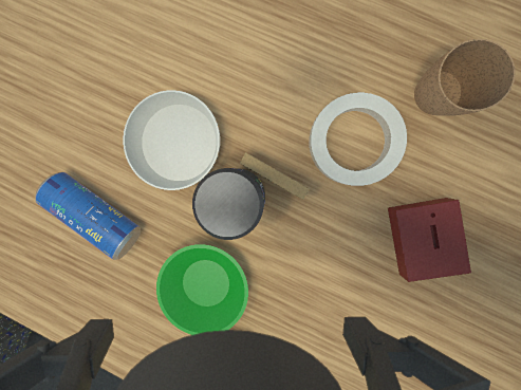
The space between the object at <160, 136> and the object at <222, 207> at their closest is 8 millimetres.
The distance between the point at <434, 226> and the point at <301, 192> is 166 millimetres.
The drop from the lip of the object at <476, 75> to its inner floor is 77 millimetres.
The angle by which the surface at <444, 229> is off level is 0°.
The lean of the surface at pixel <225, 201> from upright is 90°.
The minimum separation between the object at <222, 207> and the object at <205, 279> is 29 millimetres.
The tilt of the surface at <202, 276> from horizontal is 0°.
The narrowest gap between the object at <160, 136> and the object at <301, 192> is 31 millimetres.
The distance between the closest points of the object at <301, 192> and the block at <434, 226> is 107 millimetres.
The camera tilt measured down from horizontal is 85°.
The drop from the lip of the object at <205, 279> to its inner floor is 29 millimetres.
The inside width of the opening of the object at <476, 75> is 68 millimetres.
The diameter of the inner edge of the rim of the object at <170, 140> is 118 millimetres.
